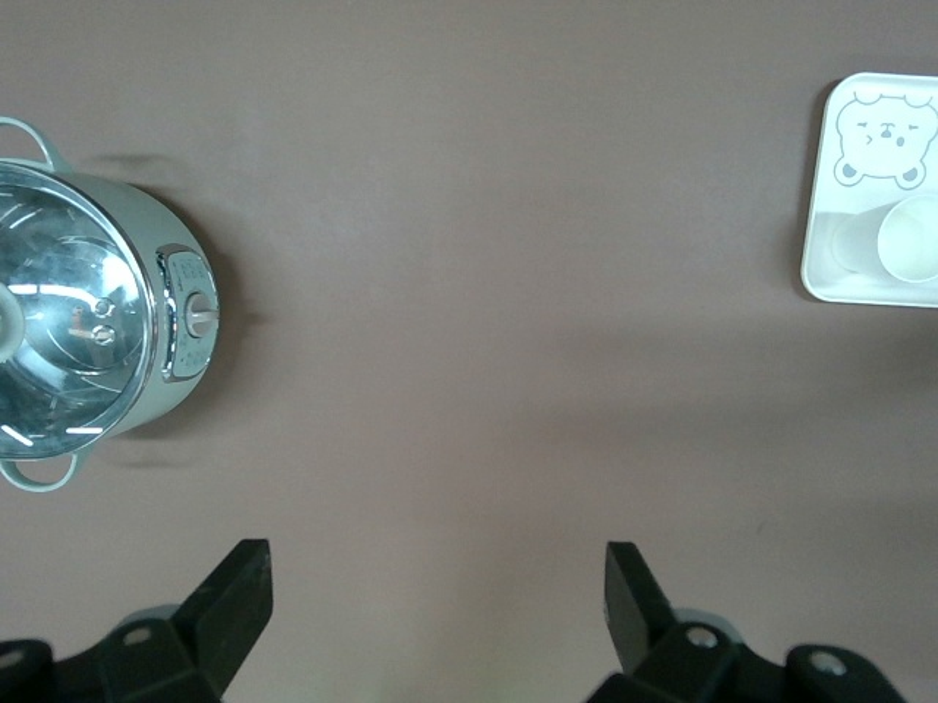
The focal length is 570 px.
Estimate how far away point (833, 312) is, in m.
0.592
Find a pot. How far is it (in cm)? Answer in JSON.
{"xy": [109, 293], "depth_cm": 53.7}
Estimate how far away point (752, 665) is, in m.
0.103
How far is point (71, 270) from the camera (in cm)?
53.3
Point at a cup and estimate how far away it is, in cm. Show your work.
Position in the image: (890, 240)
Endpoints: (884, 205), (884, 274)
Apparent span = 274 - 205 = 69 px
Physical span ~ 6.0 cm
Depth = focal length * physical span / apparent span = 570 * 6.0 / 69 = 49.6 cm
